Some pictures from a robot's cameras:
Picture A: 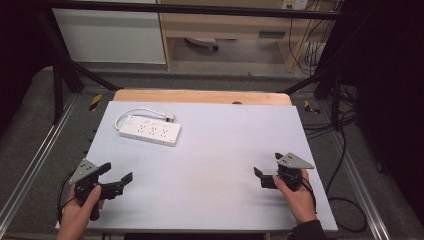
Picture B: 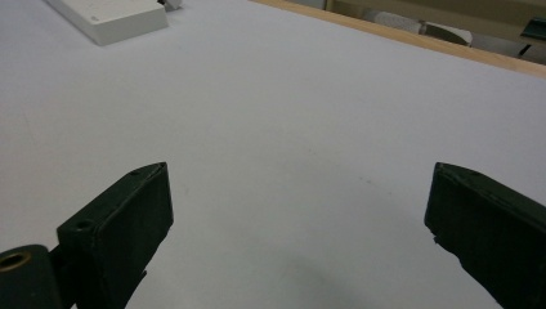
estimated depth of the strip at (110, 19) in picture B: 30.2 cm
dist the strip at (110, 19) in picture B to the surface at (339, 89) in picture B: 25.7 cm
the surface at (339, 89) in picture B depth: 26.1 cm
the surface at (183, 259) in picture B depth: 14.4 cm
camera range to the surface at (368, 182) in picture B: 18.4 cm
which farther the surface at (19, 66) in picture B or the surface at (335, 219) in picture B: The surface at (19, 66) in picture B
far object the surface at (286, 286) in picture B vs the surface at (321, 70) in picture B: The surface at (321, 70) in picture B
